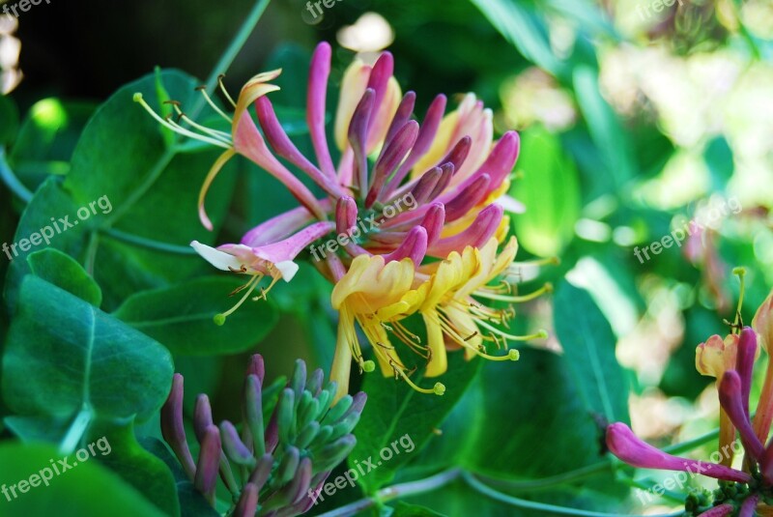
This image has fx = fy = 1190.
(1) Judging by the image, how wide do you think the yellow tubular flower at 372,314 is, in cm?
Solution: 1.8 centimetres.
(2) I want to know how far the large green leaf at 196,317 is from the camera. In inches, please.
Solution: 10.8 inches.
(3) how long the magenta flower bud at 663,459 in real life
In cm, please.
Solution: 3.1 centimetres.
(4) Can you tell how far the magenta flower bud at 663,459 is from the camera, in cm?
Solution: 25.0 centimetres.
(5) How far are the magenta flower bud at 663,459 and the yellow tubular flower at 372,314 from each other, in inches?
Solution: 2.7 inches.
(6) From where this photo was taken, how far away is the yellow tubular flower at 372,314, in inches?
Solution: 10.0 inches.
